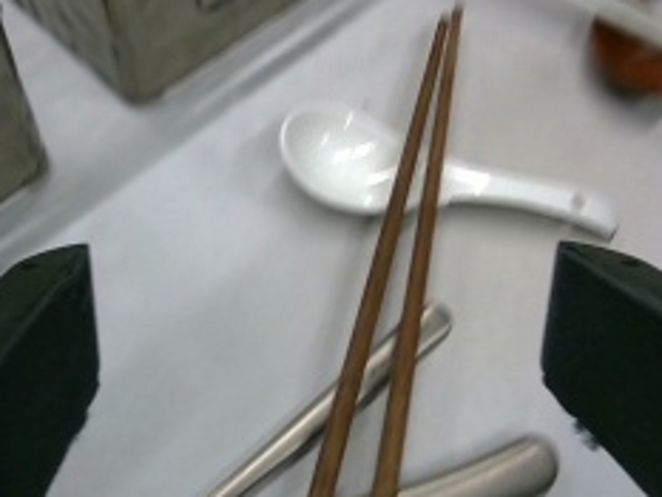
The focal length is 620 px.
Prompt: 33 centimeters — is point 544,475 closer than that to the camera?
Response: yes

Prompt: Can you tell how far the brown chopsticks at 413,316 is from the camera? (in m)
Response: 0.207 meters

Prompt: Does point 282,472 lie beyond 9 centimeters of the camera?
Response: yes

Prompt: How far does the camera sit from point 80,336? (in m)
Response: 0.085 meters

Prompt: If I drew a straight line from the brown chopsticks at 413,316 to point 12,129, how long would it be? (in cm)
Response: 14.6 centimeters

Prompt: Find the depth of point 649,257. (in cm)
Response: 25.0 centimeters

